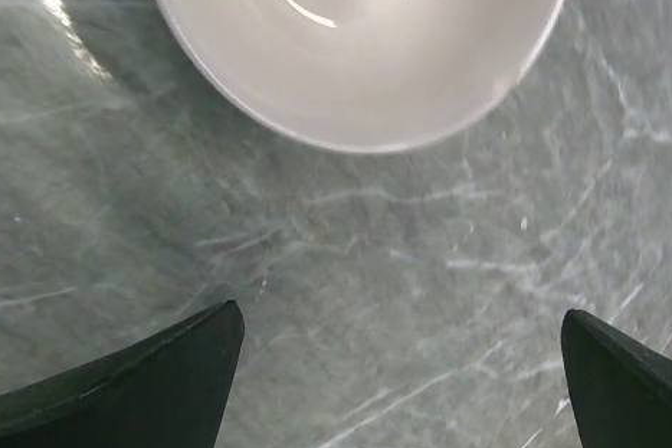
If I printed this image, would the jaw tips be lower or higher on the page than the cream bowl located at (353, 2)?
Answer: Lower.
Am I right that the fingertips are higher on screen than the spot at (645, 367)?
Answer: Yes.
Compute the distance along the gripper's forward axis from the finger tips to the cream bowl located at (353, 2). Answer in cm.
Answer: 11.0 cm.
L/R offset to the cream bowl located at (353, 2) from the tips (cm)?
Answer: 1.9 cm left.
